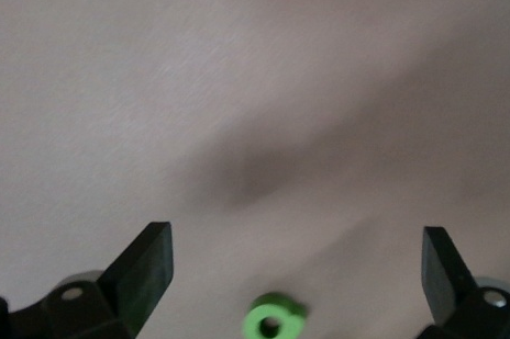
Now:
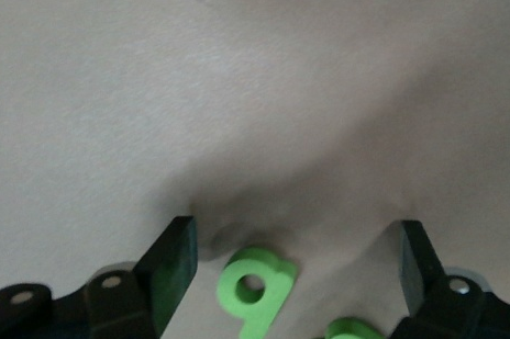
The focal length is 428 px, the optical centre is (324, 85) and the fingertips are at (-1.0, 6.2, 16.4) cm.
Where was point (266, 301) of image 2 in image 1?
[282, 337]
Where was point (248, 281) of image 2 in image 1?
[267, 321]
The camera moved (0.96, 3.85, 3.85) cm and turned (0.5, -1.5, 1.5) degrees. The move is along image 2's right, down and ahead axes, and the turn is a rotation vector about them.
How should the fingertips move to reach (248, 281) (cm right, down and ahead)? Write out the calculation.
Match in image 1: (267, 321)
Lens distortion: small
Without the rotation = (267, 321) rotated by (-0.5, 1.5, -1.5) degrees = (284, 326)
Parallax in y = 326 − 281 = 45 px
Pixels from centre = 326 − 85 = 241 px
Depth = (focal length × move down − pixels from centre × move ahead) ÷ parallax = (428 × 3.85 − 241 × 3.85) ÷ 45 = (1647.8 − 927.85) ÷ 45 = 719.95 ÷ 45 = 16.0 cm
Right of the camera = (x − centre x) × depth ÷ focal length = (248 − 324) × 16.0 ÷ 428 = -2.8 cm
Down from the camera = (y − centre y) × depth ÷ focal length = (281 − 85) × 16.0 ÷ 428 = 7.3 cm
Offset = (right, down, depth) − fingertips = (-2.8, 7.3, 16.0) − (-1.0, 6.2, 16.4) = (-1.8, 1.1, -0.4) cm
Between the fingers? maybe
